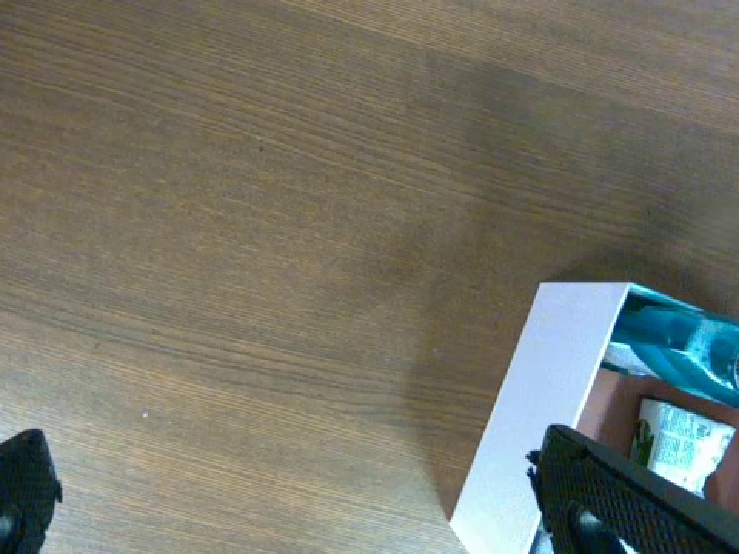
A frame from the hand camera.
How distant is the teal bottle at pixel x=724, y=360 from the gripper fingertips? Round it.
23 centimeters.

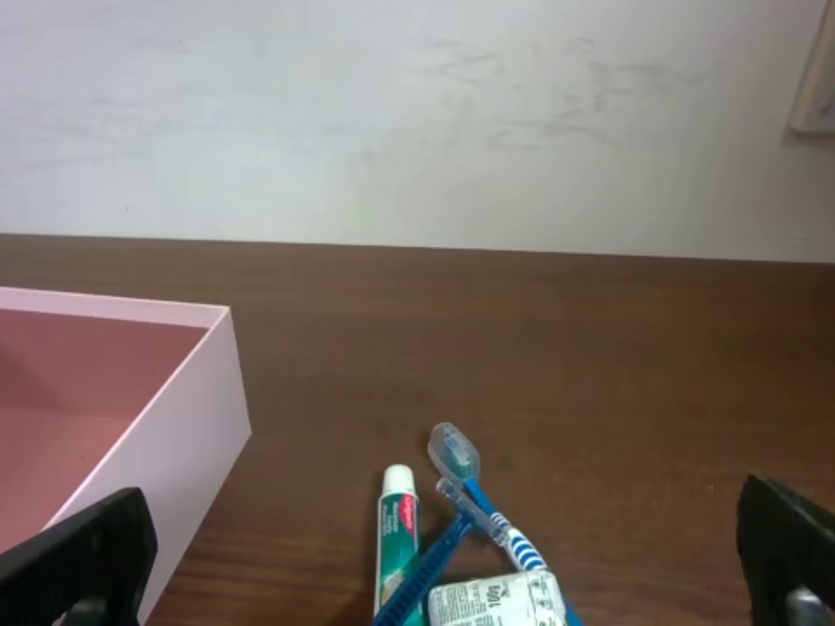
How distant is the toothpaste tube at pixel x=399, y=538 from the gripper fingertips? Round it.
19 centimeters.

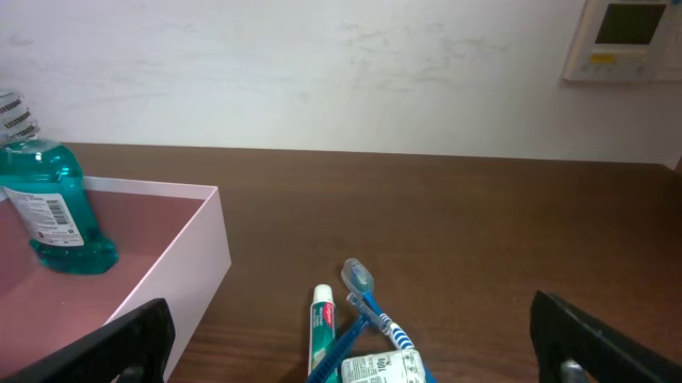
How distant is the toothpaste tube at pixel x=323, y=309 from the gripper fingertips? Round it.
20 centimeters.

